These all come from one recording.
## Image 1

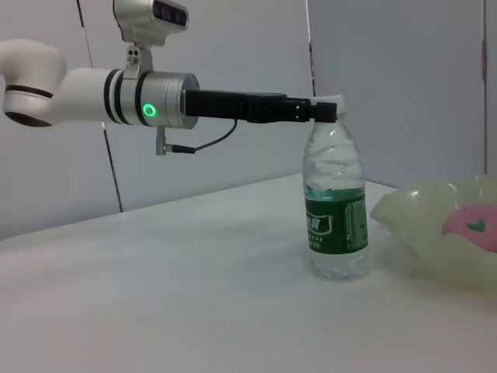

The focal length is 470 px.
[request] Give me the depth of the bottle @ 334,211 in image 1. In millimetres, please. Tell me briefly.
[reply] About 434 mm.
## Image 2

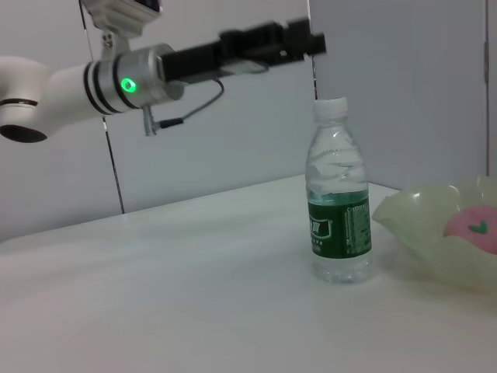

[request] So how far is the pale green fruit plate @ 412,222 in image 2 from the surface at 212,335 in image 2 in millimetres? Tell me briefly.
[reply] I'd say 255 mm.
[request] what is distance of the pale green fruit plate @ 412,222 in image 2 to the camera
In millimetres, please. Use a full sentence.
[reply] The pale green fruit plate @ 412,222 in image 2 sits about 518 mm away.
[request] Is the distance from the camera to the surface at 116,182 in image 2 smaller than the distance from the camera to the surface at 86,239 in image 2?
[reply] no
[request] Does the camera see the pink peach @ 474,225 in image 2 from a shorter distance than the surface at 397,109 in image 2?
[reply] yes
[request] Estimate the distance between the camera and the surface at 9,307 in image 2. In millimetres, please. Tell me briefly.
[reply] That's 499 mm.
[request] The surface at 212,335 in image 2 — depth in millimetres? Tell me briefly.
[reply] 397 mm.
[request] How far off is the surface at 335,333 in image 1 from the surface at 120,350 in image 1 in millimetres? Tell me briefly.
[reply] Roughly 175 mm in a straight line.
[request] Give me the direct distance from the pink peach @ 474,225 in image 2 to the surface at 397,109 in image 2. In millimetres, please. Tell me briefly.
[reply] Somewhere around 297 mm.
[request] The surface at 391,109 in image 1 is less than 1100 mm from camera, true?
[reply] yes
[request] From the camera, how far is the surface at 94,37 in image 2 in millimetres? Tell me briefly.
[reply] It's roughly 748 mm from the lens.
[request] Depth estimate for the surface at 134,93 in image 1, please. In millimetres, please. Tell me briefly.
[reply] 456 mm.
